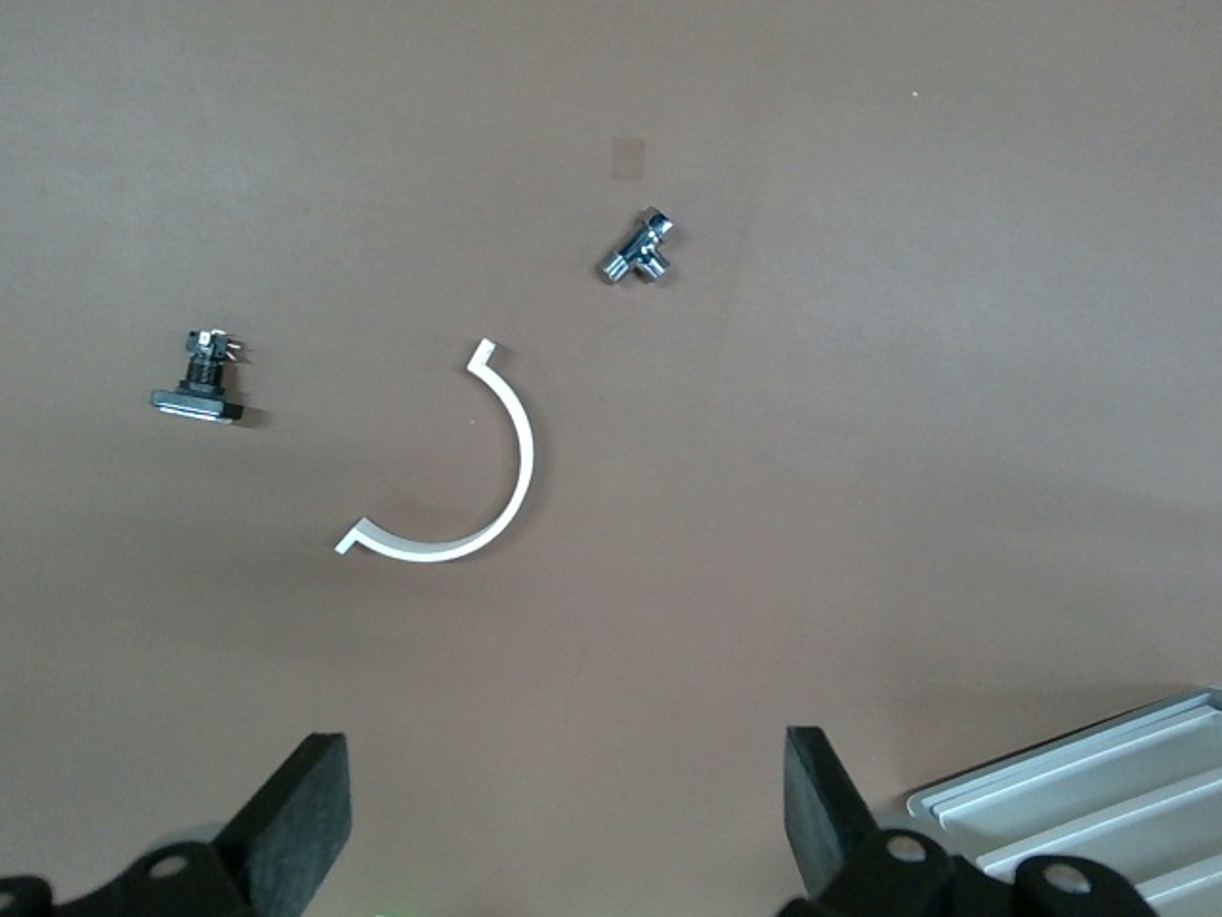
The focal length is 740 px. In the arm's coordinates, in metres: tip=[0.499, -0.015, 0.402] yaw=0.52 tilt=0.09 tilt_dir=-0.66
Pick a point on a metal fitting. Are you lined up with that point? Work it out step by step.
Metal fitting: at (638, 256)
Where the gripper would land: (585, 458)
Offset right in the picture: about 0.042 m
Offset up in the picture: about 0.149 m
Picture right, in the arm's axes = (cos(yaw), sin(yaw)) = (cos(0.52), sin(0.52)) = (0.868, 0.497)
Picture up, in the arm's axes = (-sin(yaw), cos(yaw)) = (-0.497, 0.868)
Move = offset right * picture right + offset up * picture up = 0.042 * (0.868, 0.497) + 0.149 * (-0.497, 0.868) = (-0.038, 0.150) m
Target = tip + move = (0.499, -0.015) + (-0.038, 0.150) = (0.461, 0.135) m
Distance to move = sqrt((-0.038)^2 + 0.150^2) = 0.155 m
Lined up (within 0.02 m)? 0.155 >= 0.02, so no
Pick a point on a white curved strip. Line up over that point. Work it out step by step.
White curved strip: at (422, 553)
Where the gripper would land: (585, 458)
Offset right in the picture: about -0.127 m
Offset up in the picture: about -0.068 m
Picture right, in the arm's axes = (cos(yaw), sin(yaw)) = (cos(0.52), sin(0.52)) = (0.868, 0.497)
Picture up, in the arm's axes = (-sin(yaw), cos(yaw)) = (-0.497, 0.868)
Move = offset right * picture right + offset up * picture up = -0.127 * (0.868, 0.497) + (-0.068) * (-0.497, 0.868) = (-0.076, -0.122) m
Target = tip + move = (0.499, -0.015) + (-0.076, -0.122) = (0.423, -0.137) m
Distance to move = sqrt((-0.076)^2 + (-0.122)^2) = 0.144 m
Lined up already (within 0.02 m)? 0.144 >= 0.02, so no
